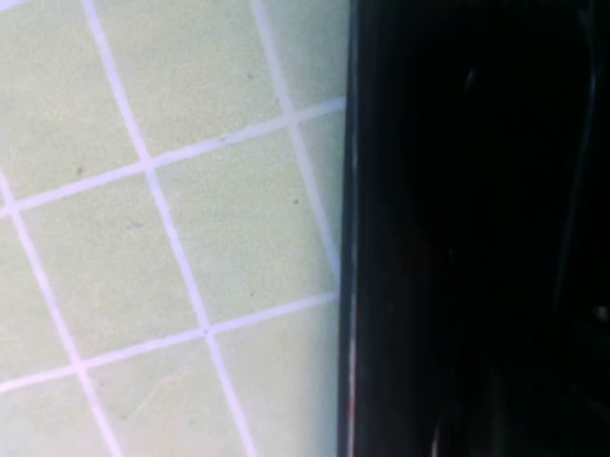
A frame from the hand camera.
- depth of the spot at pixel 228,275: 0.159 m
- Euclidean the spot at pixel 373,346–the spot at pixel 256,146: 0.060 m
- Distance (the spot at pixel 83,304, the spot at pixel 397,159): 0.096 m
- measured depth of the spot at pixel 373,346: 0.148 m
